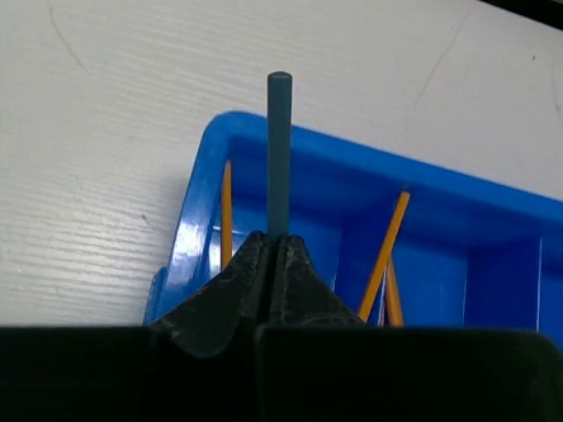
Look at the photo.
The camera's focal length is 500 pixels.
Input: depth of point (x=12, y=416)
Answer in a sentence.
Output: It's 3.2 centimeters away.
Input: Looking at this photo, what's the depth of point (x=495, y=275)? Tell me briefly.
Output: About 27.0 centimeters from the camera.
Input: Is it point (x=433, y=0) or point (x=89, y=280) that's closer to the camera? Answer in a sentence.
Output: The nearer one is point (x=89, y=280).
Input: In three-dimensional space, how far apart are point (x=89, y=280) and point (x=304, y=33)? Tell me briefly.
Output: roughly 18.5 centimeters
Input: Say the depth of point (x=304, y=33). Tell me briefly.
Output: Depth: 29.8 centimeters.
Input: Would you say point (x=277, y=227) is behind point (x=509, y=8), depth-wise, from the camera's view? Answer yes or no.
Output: No
